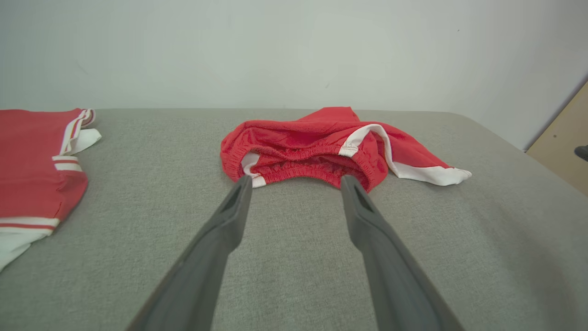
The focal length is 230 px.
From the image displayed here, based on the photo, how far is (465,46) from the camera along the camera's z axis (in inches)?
26.83

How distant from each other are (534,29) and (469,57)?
266mm

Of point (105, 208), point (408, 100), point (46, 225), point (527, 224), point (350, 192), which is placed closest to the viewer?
point (350, 192)

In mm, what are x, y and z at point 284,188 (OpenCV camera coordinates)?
(-11, 35, 269)

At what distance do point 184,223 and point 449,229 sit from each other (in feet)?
0.986

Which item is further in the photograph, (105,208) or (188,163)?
(188,163)

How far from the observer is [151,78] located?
0.504 m

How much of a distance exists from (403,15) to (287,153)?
0.548 meters

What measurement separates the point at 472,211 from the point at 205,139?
386 mm

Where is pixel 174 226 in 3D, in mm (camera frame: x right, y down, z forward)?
(-114, 64, 215)

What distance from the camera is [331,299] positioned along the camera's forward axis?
7.63 inches

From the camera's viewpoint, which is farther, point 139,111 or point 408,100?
point 408,100

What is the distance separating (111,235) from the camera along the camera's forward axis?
0.655 ft

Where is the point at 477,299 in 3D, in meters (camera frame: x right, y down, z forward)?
(0.182, 0.139, 0.215)

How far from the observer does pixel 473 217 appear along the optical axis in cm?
29.5

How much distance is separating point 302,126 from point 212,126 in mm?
161

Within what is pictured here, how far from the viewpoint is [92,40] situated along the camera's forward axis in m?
0.432

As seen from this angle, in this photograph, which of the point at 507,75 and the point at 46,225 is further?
the point at 507,75

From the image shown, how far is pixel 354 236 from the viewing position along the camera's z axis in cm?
8.5

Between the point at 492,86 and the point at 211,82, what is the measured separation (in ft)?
3.242

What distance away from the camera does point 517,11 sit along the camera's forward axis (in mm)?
652

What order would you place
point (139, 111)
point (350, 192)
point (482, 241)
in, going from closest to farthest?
point (350, 192)
point (482, 241)
point (139, 111)

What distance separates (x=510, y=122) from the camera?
995mm
